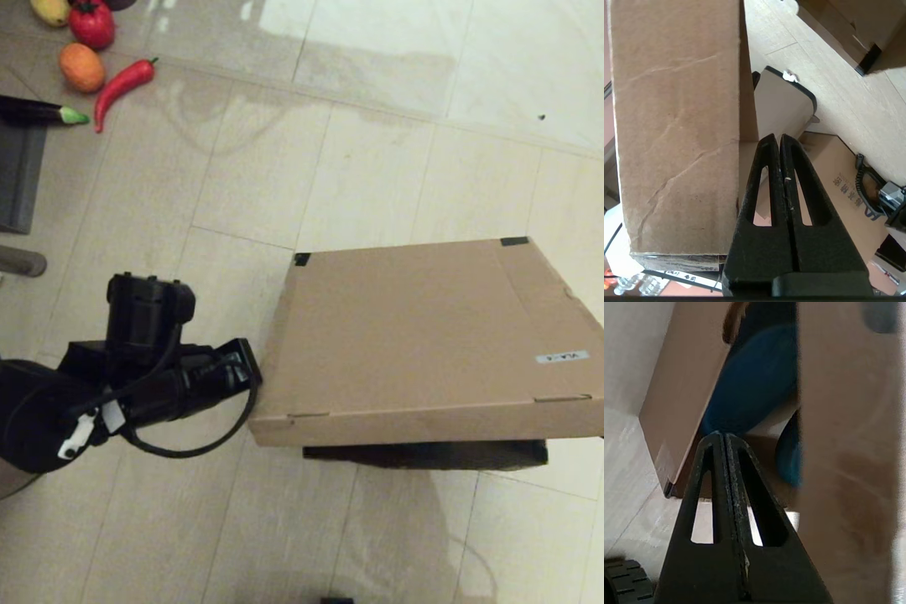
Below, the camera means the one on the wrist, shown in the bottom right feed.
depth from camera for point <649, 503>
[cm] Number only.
43.0
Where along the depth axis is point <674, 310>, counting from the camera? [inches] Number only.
11.2
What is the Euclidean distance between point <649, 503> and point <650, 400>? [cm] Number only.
17.6
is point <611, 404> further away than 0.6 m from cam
No.
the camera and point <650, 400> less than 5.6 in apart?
No.
